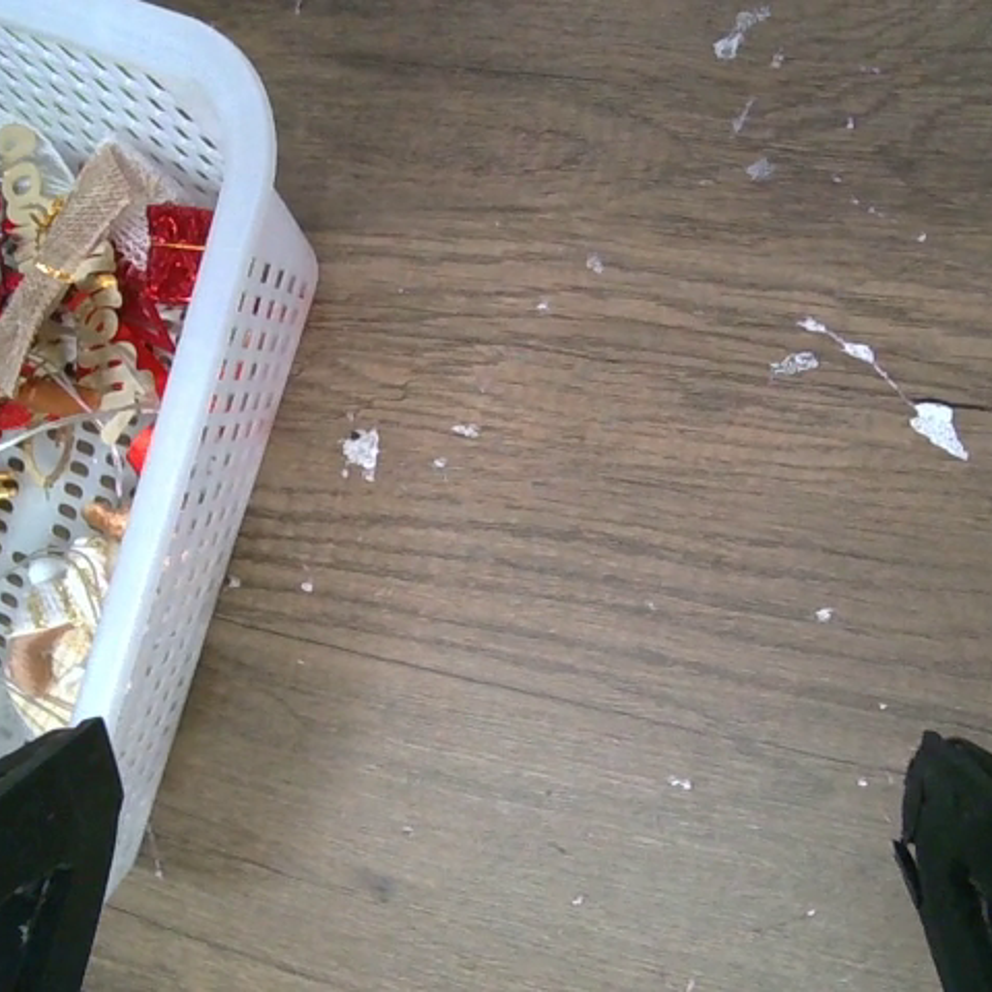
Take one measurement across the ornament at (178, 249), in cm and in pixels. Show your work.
Actual span ~ 3.3 cm
Endpoints: (177, 303), (180, 206)
Span in the image = sqrt((180 - 177)**2 + (303 - 206)**2) = 97 px
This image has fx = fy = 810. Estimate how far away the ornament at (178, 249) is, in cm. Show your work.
Distance = focal length * actual span / span in the image = 810 * 3.3 / 97 = 27.6 cm
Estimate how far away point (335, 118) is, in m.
0.310
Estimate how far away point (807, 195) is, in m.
0.269
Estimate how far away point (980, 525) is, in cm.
25.9
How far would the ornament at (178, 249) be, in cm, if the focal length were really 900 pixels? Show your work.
Distance = focal length * actual span / span in the image = 900 * 3.3 / 97 = 30.6 cm
